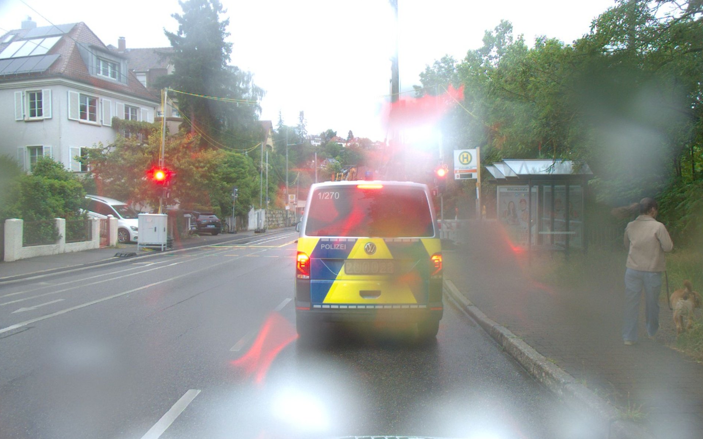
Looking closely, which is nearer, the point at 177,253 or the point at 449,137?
the point at 177,253

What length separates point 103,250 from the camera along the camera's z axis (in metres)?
21.5

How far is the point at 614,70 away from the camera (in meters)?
14.1

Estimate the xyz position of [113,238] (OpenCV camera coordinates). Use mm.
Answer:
(-9289, 690, 23354)

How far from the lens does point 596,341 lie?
263 inches

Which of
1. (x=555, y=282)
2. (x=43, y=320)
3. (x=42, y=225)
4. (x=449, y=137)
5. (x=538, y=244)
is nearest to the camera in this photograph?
(x=43, y=320)

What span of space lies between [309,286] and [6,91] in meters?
34.8

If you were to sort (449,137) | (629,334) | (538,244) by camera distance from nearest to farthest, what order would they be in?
(629,334)
(538,244)
(449,137)

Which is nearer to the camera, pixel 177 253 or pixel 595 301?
pixel 595 301

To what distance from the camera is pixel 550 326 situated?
7.67 m

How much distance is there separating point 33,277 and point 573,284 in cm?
1188

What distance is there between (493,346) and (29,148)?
34476mm

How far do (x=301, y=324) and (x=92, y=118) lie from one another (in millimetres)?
35790

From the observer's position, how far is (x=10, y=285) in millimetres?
12733

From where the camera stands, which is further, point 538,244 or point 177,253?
point 177,253

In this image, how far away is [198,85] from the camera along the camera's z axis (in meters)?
43.2

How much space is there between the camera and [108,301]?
10.3m

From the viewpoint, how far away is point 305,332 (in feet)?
23.0

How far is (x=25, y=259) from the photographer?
57.8 ft

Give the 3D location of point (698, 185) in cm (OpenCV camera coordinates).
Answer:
(917, -85, 1570)

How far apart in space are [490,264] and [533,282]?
152 inches

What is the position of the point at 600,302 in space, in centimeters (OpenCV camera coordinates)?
(415, 131, 991)

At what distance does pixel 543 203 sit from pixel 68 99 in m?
27.6
